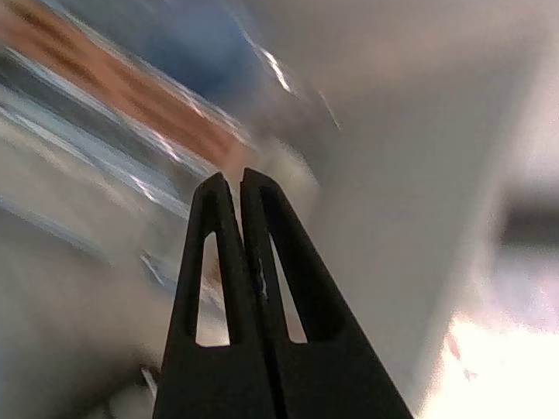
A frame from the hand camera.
depth of the spot at pixel x=167, y=123:
513 mm
how much farther the spot at pixel x=230, y=49 is than the spot at pixel x=556, y=18:
79 mm
distance camera to the spot at pixel x=108, y=119:
508 mm
